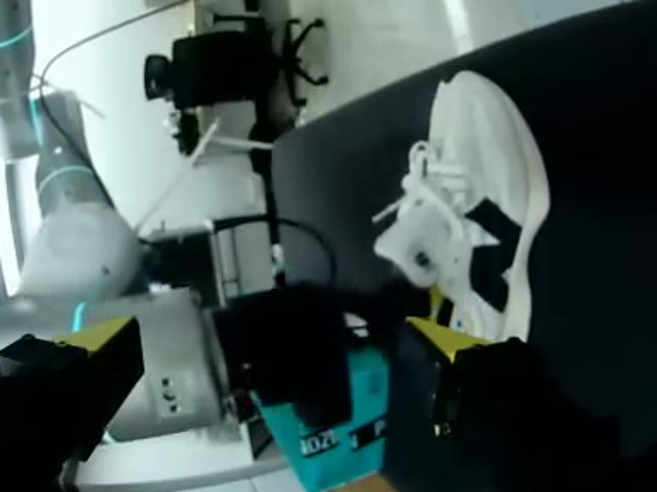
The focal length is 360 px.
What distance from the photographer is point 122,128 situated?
102.35 inches

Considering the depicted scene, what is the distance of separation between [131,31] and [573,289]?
3.496m

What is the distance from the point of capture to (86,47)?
230.3 centimetres

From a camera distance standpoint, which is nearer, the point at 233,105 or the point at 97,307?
the point at 97,307

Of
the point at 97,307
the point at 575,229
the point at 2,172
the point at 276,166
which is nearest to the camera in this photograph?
the point at 97,307

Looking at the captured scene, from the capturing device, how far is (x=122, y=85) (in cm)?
252.8

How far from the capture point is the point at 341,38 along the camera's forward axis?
1.830 metres

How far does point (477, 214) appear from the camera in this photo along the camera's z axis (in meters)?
0.277

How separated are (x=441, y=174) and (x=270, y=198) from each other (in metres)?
3.061

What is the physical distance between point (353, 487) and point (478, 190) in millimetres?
2298

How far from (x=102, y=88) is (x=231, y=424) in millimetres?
3410

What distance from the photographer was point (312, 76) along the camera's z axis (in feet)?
7.410

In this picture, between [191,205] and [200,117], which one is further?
[191,205]

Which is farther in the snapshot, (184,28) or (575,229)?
(184,28)

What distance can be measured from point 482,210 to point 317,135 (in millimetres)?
460

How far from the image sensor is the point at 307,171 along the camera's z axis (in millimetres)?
747

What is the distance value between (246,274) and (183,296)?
3.163 meters

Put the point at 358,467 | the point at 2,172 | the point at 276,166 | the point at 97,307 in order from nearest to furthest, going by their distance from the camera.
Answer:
1. the point at 97,307
2. the point at 358,467
3. the point at 276,166
4. the point at 2,172

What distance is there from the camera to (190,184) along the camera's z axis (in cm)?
293.6

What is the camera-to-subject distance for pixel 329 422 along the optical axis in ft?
0.811

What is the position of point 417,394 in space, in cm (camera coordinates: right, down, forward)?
(13.7, 22.6, 50.7)

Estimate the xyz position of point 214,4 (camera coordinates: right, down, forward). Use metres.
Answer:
(-1.027, -2.262, 2.741)

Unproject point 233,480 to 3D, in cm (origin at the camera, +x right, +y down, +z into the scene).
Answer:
(-79.9, 231.2, 289.9)
